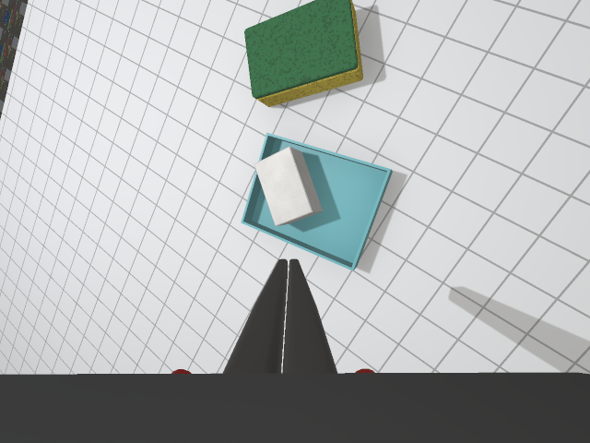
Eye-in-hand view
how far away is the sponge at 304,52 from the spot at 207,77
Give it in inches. 5.0 inches
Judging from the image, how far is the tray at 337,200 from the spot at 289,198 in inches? 1.8 inches
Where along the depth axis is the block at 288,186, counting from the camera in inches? 10.1 inches
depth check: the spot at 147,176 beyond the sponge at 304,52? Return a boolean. true
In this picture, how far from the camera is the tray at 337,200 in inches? 10.7 inches
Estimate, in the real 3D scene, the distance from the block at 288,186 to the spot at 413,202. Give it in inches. 4.2 inches
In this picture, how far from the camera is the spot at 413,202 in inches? 9.8 inches
